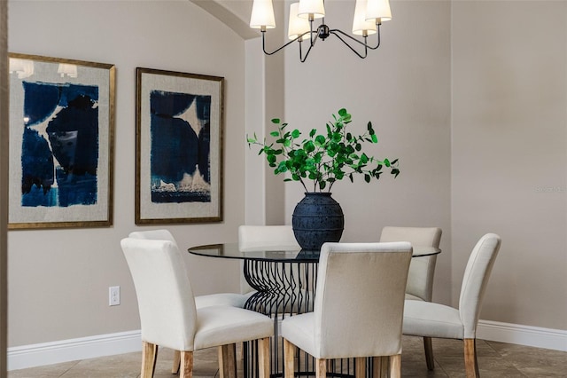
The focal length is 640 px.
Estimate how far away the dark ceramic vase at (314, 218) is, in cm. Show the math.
Edges: (318, 192), (318, 251)
True span ≈ 29.6 cm
Apparent span = 251 - 192 = 59 px
Distance = focal length × true span / apparent span = 640 × 29.6 / 59 = 321.1 cm
